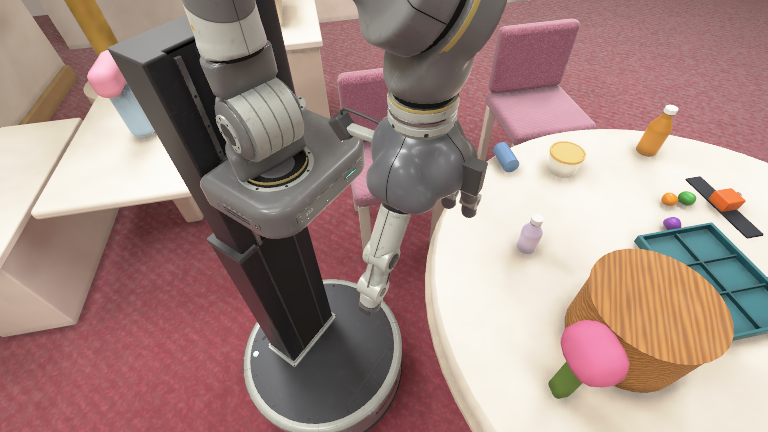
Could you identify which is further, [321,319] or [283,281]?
[321,319]

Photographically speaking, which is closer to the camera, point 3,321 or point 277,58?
point 277,58

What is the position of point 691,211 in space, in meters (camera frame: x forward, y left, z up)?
(1.197, -0.959, 0.014)

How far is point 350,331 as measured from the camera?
1486 millimetres

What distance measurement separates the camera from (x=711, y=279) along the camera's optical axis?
102.6 cm

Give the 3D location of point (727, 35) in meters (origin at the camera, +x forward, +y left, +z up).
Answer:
(3.599, -3.223, 1.694)

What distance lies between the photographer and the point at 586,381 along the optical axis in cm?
68.0

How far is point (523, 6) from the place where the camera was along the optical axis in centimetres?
419.3

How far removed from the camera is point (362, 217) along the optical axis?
175.4cm

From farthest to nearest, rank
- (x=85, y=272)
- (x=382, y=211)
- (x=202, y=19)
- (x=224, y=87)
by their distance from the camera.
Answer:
(x=85, y=272) → (x=224, y=87) → (x=202, y=19) → (x=382, y=211)

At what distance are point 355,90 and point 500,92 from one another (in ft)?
3.011

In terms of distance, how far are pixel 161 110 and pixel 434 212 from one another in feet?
4.455

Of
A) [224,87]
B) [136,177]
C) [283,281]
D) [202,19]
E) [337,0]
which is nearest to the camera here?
[202,19]

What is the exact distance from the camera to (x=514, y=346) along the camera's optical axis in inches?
36.60

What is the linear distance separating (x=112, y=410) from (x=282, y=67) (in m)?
1.624

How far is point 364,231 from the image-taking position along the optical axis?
6.007 feet

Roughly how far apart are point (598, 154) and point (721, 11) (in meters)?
4.181

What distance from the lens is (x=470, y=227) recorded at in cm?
118.0

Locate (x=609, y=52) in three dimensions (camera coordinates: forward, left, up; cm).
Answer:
(344.7, -202.7, 146.9)

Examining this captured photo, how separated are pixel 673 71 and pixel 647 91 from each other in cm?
45.5

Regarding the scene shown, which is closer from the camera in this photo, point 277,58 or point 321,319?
point 277,58

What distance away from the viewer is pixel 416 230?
7.045 ft

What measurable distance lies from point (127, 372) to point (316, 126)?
1.557 metres
